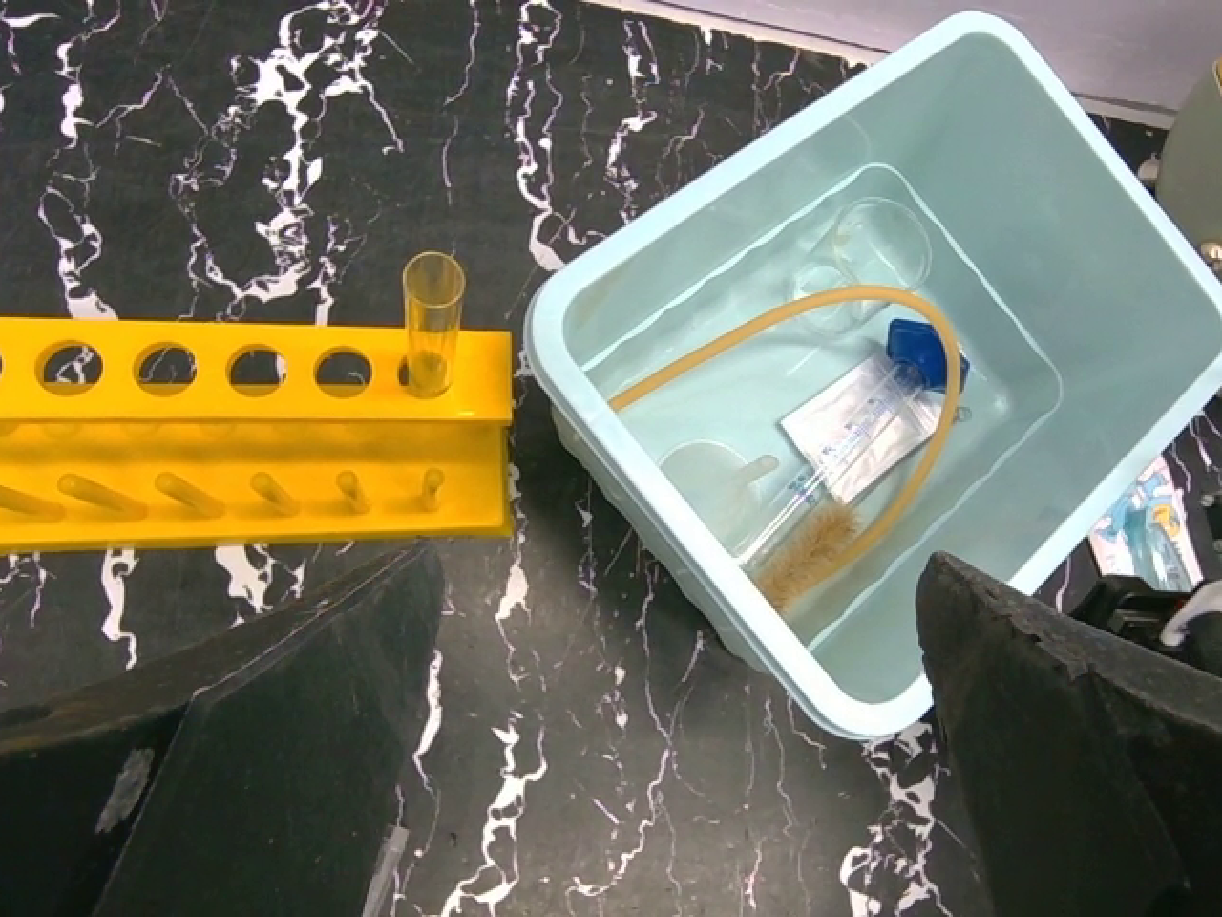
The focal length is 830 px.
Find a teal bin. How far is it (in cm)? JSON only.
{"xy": [1085, 304], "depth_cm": 44.2}
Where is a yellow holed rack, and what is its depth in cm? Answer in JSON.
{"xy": [119, 459], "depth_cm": 36.2}
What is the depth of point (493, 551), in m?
0.418
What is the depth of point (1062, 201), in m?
0.415
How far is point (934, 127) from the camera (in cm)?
44.0
